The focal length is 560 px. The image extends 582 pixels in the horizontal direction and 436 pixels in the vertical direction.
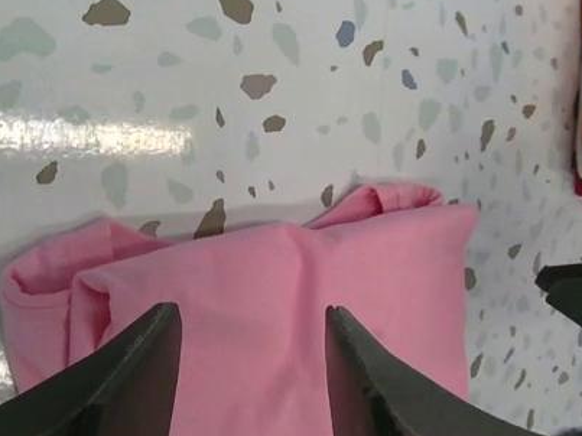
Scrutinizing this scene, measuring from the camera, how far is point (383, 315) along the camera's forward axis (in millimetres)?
294

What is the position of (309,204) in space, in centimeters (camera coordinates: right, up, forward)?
(1.0, 0.7, 29.7)

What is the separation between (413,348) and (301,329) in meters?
0.08

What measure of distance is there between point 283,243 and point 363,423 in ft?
0.58

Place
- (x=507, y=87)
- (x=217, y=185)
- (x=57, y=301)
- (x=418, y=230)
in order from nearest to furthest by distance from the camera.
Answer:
(x=57, y=301), (x=217, y=185), (x=418, y=230), (x=507, y=87)

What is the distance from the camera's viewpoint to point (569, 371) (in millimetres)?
524

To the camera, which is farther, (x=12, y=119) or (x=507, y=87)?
(x=507, y=87)

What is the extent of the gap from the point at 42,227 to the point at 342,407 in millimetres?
155

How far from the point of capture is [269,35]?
0.884ft

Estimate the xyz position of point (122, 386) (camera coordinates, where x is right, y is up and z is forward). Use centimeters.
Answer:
(-2.7, -2.7, 8.8)

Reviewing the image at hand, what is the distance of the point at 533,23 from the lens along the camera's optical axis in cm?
41.8

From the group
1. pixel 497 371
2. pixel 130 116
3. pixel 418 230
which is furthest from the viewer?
pixel 497 371

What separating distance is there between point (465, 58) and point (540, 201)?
5.92 inches

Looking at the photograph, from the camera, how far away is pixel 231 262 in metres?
0.24

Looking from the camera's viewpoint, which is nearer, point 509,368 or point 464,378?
point 464,378

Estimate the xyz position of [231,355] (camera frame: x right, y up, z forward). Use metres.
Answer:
(-0.026, -0.059, 0.242)

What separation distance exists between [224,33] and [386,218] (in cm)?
12.3

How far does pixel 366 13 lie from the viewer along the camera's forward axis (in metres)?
0.31

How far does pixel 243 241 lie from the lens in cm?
24.3

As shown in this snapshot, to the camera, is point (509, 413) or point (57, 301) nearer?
point (57, 301)

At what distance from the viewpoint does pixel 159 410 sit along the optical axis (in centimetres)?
11.3

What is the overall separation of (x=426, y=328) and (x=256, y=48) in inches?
6.97

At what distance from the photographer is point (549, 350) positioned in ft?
1.62
